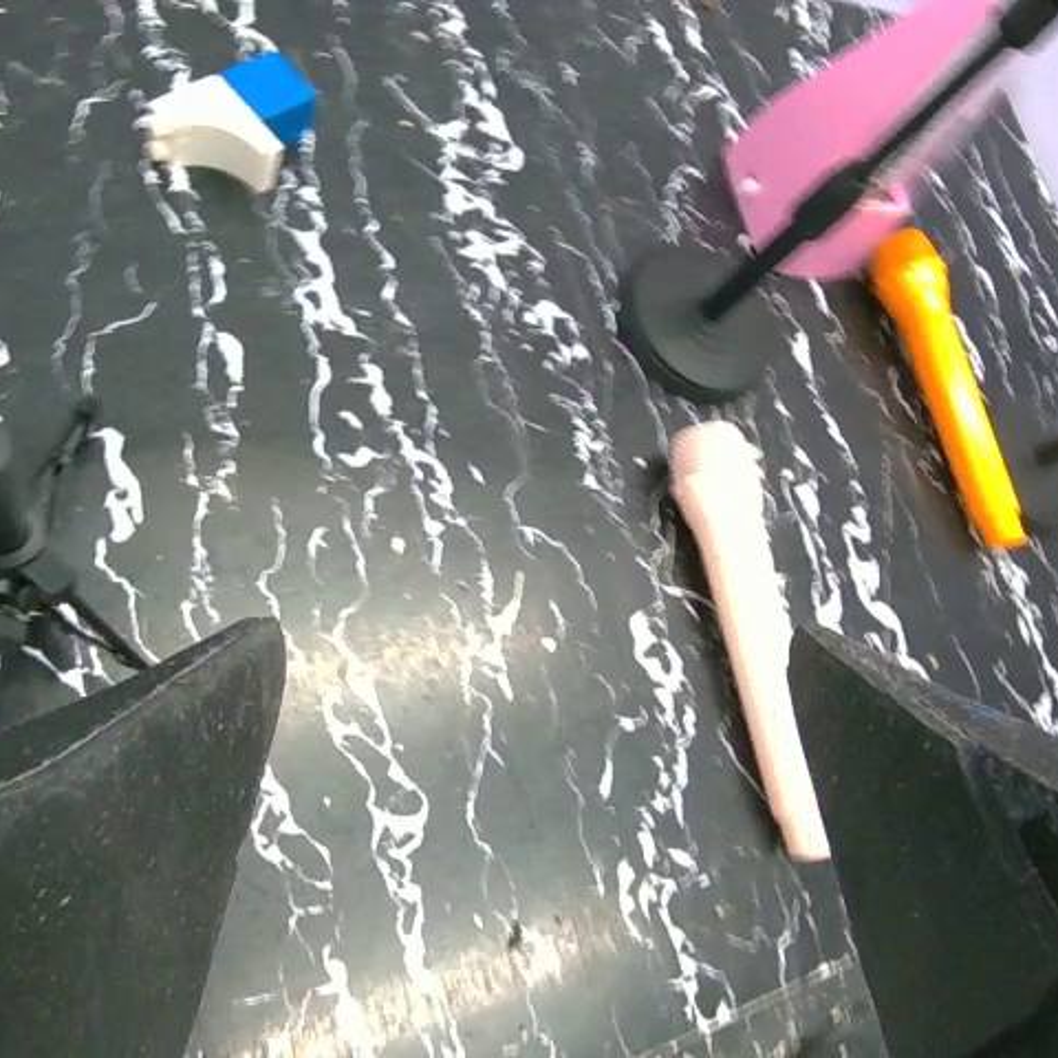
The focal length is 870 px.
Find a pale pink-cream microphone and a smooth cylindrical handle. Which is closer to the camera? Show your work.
Pale pink-cream microphone: at (717, 479), depth ≈ 46.7 cm
Smooth cylindrical handle: at (907, 270), depth ≈ 60.1 cm
Compare the depths: 46.7 < 60.1
Closer: pale pink-cream microphone
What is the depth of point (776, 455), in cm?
54.6
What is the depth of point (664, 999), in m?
0.406
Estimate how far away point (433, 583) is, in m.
0.422
